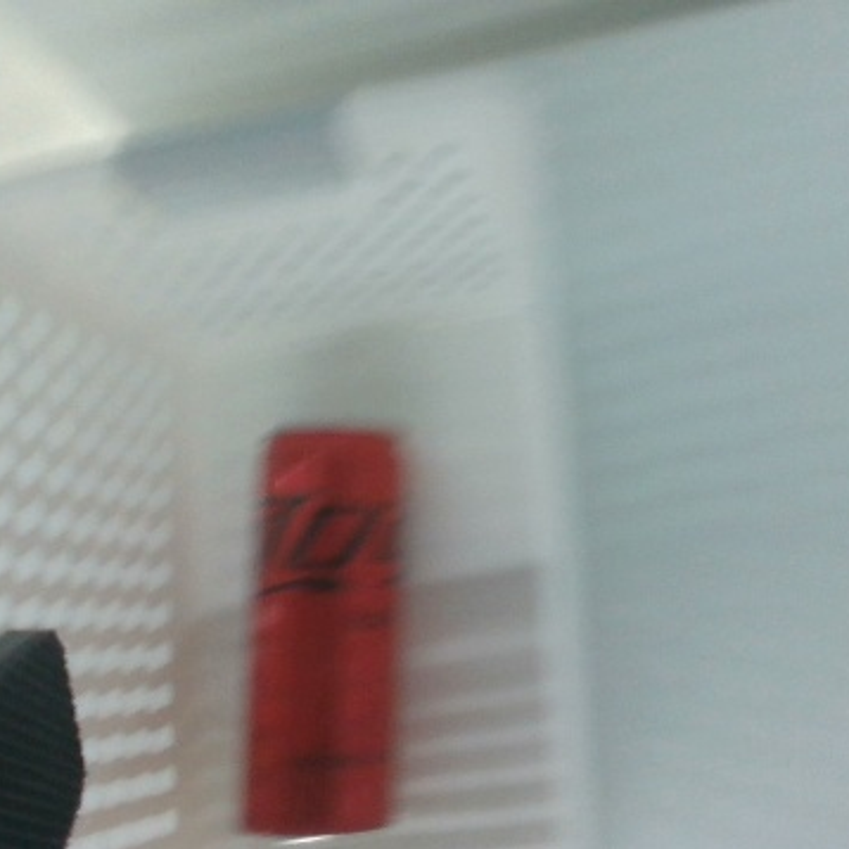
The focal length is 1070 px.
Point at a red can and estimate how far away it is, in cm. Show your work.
Location: (323, 622)
Edge pixels: (253, 628), (400, 634)
Size in pixels = √((400 - 253)² + (634 - 628)²) = 147 px
Physical size ≈ 5.4 cm
Depth = focal length × physical size / size in pixels = 1070 × 5.4 / 147 = 39.3 cm
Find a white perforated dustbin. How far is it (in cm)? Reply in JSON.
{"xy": [46, 451], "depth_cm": 35.2}
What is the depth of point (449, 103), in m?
0.313
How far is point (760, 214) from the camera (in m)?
0.440
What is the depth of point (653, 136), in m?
0.455
